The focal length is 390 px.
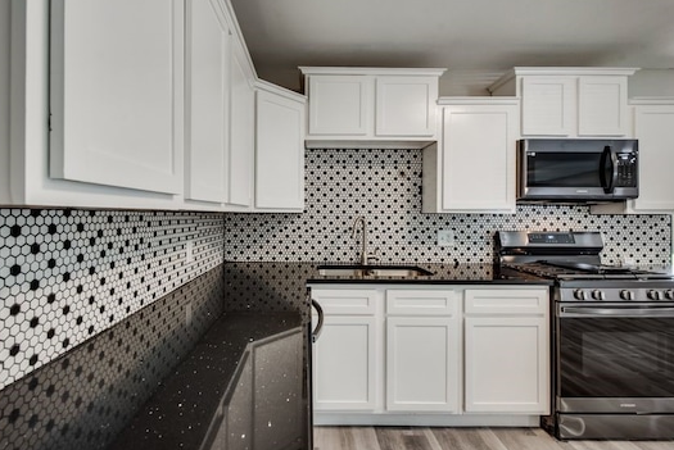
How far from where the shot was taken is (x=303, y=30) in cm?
232

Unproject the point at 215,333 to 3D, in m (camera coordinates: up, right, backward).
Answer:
(-0.36, -0.40, -1.25)

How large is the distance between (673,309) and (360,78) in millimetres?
2261

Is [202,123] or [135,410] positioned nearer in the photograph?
[135,410]

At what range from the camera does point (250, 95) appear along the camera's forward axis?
217 cm

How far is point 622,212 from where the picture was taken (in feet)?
9.20

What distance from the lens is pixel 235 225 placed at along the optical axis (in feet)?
9.47

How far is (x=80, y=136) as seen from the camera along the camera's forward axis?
0.50 meters

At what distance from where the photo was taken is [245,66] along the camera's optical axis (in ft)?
6.54

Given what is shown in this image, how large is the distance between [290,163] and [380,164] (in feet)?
2.52

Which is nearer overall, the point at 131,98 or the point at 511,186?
the point at 131,98

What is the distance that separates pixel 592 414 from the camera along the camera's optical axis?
2.31 meters

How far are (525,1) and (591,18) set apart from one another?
0.50 m

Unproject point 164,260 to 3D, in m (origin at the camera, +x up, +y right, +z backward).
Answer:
(-0.16, -0.77, -1.69)

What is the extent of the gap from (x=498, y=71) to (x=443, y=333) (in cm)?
202

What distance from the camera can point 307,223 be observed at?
291 centimetres

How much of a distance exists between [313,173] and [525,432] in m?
2.11

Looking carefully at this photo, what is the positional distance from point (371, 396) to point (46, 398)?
1.87 meters

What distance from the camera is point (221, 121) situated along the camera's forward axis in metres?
1.45

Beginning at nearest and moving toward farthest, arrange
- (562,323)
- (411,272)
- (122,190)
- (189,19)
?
(122,190), (189,19), (562,323), (411,272)

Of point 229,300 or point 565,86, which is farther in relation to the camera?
point 565,86

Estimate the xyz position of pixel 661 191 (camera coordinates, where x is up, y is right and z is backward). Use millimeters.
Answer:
(229, 2179, -2769)

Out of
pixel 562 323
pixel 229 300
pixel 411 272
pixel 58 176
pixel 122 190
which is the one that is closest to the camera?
pixel 58 176
